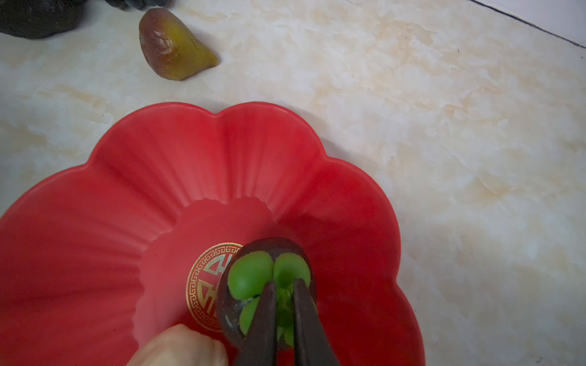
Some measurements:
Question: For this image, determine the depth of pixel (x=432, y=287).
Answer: I'd say 0.182 meters.

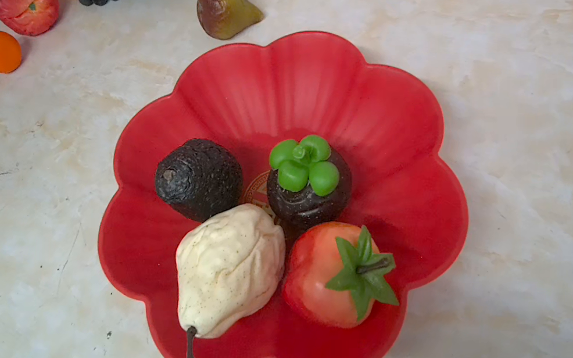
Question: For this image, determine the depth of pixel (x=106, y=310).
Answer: I'd say 0.302 meters.

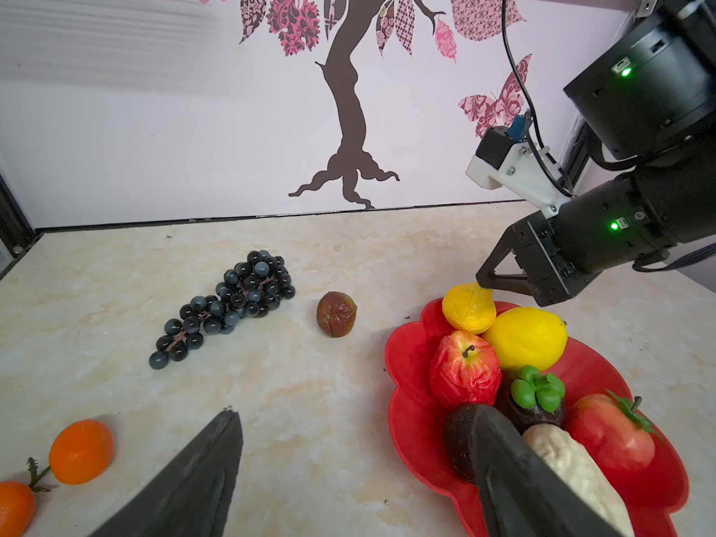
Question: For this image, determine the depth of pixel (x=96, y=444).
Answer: I'd say 0.241 meters.

